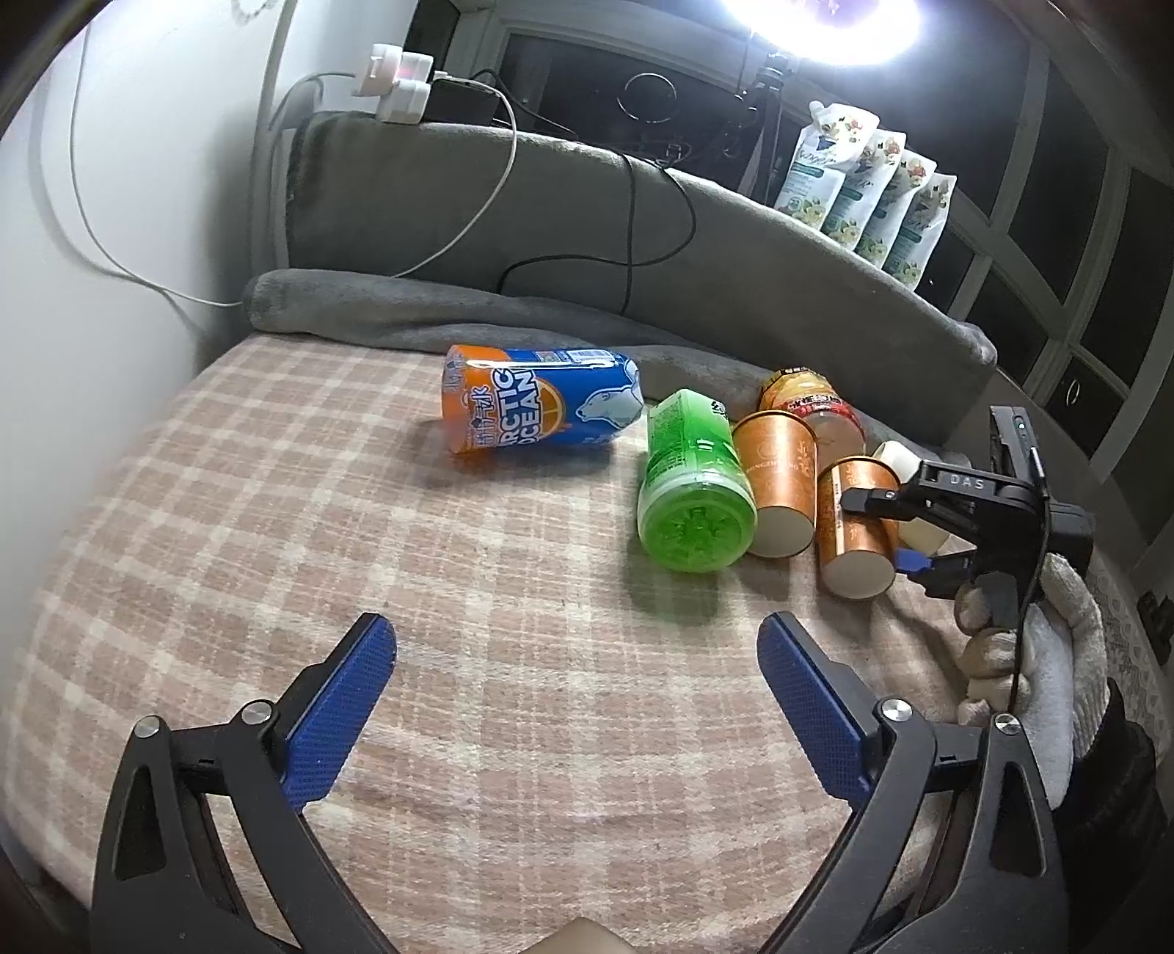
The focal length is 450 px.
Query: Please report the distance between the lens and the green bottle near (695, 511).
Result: The depth is 22.8 centimeters.
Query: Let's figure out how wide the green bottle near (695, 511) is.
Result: I'd estimate 5.6 centimeters.
